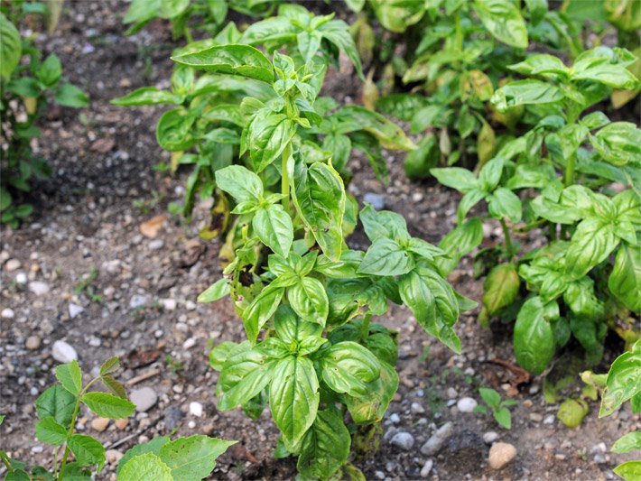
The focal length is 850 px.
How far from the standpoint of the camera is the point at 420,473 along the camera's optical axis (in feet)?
9.40

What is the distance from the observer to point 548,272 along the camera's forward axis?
9.36ft

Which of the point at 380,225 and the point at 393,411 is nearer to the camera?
the point at 380,225

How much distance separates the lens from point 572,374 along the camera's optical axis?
10.1 feet

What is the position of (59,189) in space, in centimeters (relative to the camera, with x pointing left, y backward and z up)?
(123, -402, 24)

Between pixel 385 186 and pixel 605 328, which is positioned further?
pixel 385 186

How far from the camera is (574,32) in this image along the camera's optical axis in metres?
3.79

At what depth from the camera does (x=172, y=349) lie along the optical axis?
3314mm

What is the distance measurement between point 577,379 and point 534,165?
80 centimetres

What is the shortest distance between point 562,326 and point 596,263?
13.9 inches

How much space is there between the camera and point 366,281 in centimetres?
246

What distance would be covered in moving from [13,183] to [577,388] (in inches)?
99.7

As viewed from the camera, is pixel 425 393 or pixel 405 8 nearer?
pixel 425 393

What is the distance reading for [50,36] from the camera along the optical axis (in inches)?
188

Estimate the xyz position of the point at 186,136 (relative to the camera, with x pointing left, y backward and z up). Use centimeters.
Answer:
(48, -306, 37)

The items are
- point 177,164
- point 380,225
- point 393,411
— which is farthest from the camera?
point 177,164

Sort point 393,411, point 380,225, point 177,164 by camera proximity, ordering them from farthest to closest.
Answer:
point 177,164 > point 393,411 > point 380,225

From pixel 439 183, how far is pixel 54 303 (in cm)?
180

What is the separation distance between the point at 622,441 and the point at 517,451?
1.81 ft

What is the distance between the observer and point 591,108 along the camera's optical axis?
432 centimetres

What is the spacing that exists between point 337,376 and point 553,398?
1.13 metres

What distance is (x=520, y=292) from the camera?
128 inches

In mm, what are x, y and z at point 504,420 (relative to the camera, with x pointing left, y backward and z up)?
(-645, -2990, -631)
